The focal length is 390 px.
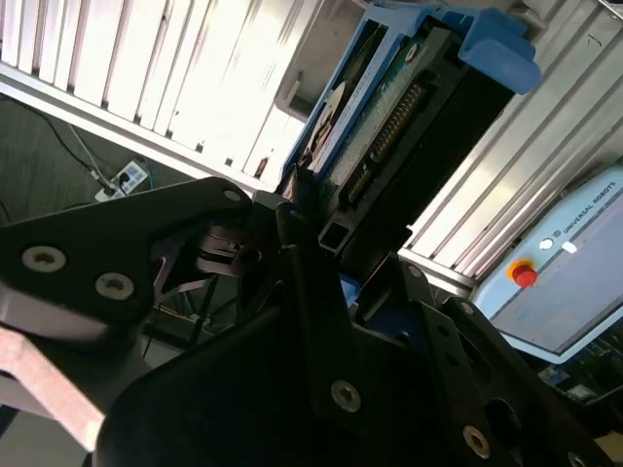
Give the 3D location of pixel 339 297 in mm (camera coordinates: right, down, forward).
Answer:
(7, 15, 88)

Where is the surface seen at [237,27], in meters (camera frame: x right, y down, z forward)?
(-0.078, -0.220, 0.414)

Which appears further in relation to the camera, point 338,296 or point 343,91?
point 343,91

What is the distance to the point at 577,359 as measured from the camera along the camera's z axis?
175.8 centimetres

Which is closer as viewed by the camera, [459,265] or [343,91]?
[343,91]

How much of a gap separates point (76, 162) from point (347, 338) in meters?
1.595

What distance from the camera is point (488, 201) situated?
1.706ft

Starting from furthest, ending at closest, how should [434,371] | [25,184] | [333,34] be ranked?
1. [25,184]
2. [333,34]
3. [434,371]

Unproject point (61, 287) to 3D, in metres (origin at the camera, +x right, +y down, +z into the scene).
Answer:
(-0.041, 0.009, 0.063)

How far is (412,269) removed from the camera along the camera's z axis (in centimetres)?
12.6

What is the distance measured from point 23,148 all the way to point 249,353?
168.0 centimetres

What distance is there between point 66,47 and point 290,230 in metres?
0.462

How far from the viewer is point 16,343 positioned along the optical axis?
0.207ft

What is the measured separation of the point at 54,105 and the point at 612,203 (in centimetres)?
69.7

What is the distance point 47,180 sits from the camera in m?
1.432

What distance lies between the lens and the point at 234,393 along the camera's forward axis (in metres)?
0.064

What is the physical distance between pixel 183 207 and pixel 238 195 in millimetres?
20

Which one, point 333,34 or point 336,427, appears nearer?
point 336,427

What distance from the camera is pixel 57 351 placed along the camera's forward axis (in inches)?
2.48

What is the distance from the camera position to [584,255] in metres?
0.523

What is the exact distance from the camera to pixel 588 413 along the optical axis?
6.427ft

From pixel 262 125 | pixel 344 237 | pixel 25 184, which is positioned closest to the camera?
pixel 344 237

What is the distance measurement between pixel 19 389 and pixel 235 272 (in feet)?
0.181
